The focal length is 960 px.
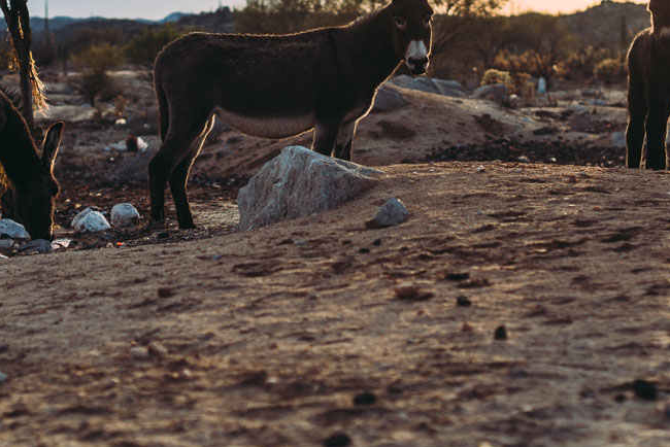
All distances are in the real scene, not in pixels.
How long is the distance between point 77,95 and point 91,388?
26776 mm

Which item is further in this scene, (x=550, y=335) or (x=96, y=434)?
(x=550, y=335)

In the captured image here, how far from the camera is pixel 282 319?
491 centimetres

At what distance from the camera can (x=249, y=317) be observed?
498cm

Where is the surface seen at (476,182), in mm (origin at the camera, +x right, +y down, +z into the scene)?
(1119, -329, 7707)

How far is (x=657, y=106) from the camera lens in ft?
30.5

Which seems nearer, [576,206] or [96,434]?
[96,434]

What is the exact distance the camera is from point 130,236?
9.13 m

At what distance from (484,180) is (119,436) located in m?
4.75

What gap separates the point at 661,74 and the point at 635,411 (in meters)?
6.17

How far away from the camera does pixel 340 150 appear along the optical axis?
9693 mm

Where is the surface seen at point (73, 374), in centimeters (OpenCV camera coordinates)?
(-119, 69, 435)

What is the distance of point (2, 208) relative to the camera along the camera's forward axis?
36.8ft

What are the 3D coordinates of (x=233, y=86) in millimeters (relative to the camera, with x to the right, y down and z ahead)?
(-970, -1315, 9038)

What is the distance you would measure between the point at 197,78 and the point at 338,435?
6.00 m

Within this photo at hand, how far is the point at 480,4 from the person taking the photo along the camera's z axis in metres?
29.9

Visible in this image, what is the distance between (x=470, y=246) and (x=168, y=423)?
275 cm

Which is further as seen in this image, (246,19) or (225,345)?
(246,19)

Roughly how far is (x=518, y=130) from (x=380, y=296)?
12.6 metres

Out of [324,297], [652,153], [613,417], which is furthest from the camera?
[652,153]

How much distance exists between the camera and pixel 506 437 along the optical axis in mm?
3508

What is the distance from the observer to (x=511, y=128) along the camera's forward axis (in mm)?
17247

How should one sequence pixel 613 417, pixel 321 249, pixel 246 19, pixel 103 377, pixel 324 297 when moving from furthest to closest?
pixel 246 19 → pixel 321 249 → pixel 324 297 → pixel 103 377 → pixel 613 417
